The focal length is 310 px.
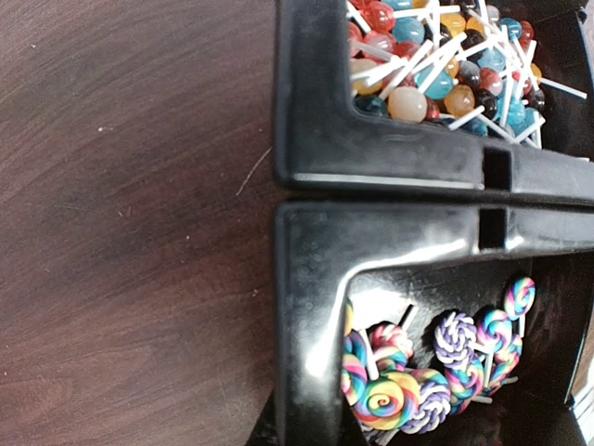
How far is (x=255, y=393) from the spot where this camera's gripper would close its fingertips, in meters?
0.103

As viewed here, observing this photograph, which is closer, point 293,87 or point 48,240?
point 293,87

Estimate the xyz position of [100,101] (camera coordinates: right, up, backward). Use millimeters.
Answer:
(-131, 84, -160)

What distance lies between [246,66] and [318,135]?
0.546 ft

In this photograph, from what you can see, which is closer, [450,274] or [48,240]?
[450,274]

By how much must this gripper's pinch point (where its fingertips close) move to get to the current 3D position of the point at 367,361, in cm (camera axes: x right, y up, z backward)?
(2.3, 0.2, -2.1)

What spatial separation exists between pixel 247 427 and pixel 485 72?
0.247 metres

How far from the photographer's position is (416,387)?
0.111 metres

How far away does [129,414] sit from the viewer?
164 mm

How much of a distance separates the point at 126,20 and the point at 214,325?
0.215 m

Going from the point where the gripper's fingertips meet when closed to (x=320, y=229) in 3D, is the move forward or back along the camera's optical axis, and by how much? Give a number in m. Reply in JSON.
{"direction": "back", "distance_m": 0.050}

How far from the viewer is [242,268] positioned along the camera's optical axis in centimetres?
17.6

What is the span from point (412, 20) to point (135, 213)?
17.6 centimetres

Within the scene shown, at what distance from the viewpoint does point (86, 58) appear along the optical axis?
15.6cm

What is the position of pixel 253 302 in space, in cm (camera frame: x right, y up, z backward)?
(-3.0, -4.1, -17.8)

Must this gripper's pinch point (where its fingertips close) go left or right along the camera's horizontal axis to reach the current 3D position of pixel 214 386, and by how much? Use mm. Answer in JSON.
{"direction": "left", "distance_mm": 57}

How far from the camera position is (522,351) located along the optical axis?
0.493ft

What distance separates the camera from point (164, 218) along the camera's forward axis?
0.169 meters

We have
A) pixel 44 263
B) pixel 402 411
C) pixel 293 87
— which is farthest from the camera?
pixel 44 263

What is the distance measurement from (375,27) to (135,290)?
18.6 cm

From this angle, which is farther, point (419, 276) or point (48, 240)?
point (48, 240)

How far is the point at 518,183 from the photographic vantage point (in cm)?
4.8

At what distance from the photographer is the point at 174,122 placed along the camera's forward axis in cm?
16.8

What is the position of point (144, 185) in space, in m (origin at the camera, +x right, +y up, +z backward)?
(-0.094, 0.028, -0.166)

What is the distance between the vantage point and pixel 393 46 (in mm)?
107

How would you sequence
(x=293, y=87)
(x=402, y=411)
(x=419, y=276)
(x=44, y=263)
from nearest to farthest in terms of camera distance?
(x=293, y=87) < (x=402, y=411) < (x=419, y=276) < (x=44, y=263)
